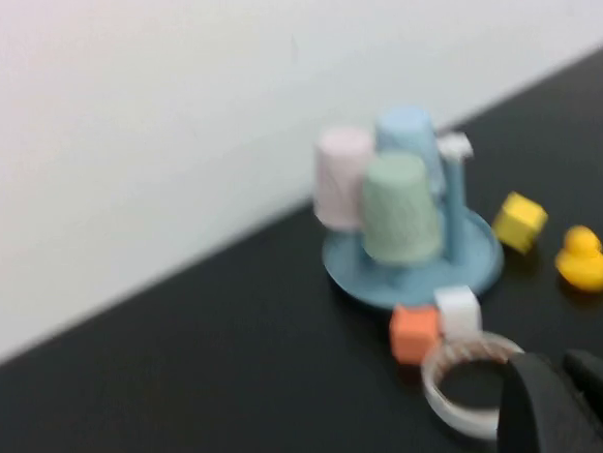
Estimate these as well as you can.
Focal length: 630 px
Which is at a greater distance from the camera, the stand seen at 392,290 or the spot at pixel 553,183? The spot at pixel 553,183.
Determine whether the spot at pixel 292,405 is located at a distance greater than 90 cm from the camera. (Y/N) N.
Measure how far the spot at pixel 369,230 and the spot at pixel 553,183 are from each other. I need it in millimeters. Approx. 330 mm.
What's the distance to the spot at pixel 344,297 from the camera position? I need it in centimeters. Approx. 67.0 cm.
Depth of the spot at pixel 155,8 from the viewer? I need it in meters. Approx. 0.628 m.
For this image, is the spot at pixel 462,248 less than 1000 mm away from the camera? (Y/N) Y.
